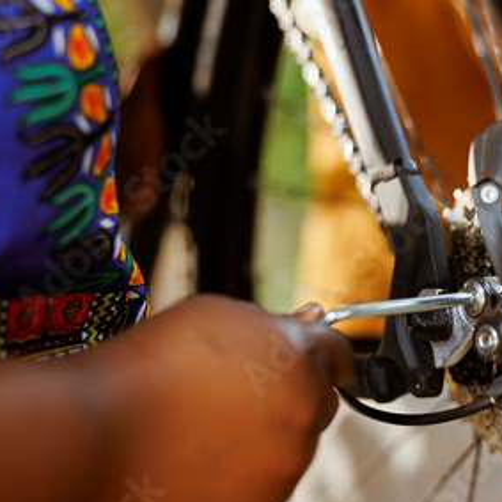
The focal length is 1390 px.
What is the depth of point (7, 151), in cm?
56.6
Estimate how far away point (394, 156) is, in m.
0.698
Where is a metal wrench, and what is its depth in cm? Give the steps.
Location: (398, 307)
Endpoints: (321, 318), (478, 297)
Size in pixels = √((478 - 321)² + (318 - 297)²) = 158 px
Real size ≈ 7.0 cm
Distance from the camera = focal length · real size / size in pixels = 1390 · 7.0 / 158 = 61.6 cm
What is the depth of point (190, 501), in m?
0.565
